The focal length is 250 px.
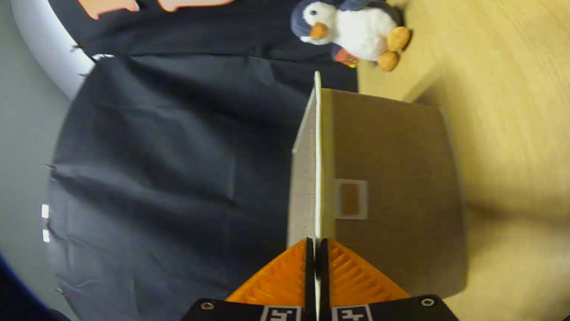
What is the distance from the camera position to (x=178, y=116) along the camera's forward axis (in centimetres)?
88.6

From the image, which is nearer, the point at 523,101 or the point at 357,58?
the point at 523,101

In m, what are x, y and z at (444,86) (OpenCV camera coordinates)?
(0.213, -0.111, 0.268)

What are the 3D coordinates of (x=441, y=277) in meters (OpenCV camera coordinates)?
(0.150, 0.143, 0.187)

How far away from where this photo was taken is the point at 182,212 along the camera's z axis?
77.8 cm

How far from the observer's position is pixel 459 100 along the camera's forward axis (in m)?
0.24

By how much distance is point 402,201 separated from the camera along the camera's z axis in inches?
8.33

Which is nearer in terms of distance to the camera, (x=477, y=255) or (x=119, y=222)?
(x=477, y=255)

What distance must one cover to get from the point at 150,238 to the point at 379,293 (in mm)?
869

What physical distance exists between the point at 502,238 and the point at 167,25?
114.7 cm

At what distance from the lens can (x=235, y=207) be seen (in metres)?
0.80

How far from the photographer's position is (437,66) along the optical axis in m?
0.28

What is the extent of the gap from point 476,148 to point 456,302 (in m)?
0.21

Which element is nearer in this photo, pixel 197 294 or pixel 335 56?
pixel 335 56

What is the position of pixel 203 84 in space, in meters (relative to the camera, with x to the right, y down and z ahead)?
(-0.338, -0.342, 0.921)

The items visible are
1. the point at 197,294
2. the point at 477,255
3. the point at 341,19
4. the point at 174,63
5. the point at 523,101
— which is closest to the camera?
the point at 523,101

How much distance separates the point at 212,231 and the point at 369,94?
2.189ft

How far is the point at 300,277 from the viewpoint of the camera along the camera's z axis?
10.4cm

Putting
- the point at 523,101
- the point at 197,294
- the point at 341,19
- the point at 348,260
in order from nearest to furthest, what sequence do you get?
the point at 348,260 < the point at 523,101 < the point at 341,19 < the point at 197,294

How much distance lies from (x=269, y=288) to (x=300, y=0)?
0.79 m

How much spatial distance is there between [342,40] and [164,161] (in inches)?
29.61

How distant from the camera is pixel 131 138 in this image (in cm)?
86.4

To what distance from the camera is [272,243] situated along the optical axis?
30.16 inches
